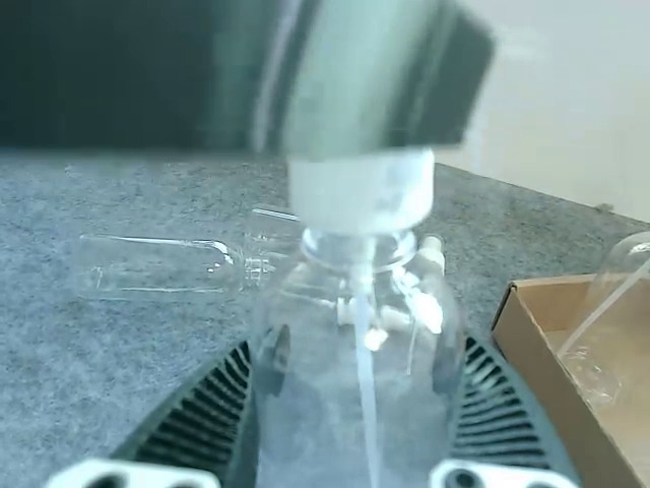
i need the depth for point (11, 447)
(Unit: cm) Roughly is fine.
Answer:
Close to 20 centimeters.
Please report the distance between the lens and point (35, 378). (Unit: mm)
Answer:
Roughly 236 millimeters from the viewpoint.
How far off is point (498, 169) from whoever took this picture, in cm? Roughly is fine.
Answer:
Around 45 centimeters.
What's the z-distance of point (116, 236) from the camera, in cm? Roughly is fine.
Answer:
Somewhere near 34 centimeters.
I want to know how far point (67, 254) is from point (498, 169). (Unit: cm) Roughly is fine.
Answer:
About 38 centimeters apart.
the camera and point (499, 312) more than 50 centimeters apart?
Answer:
no
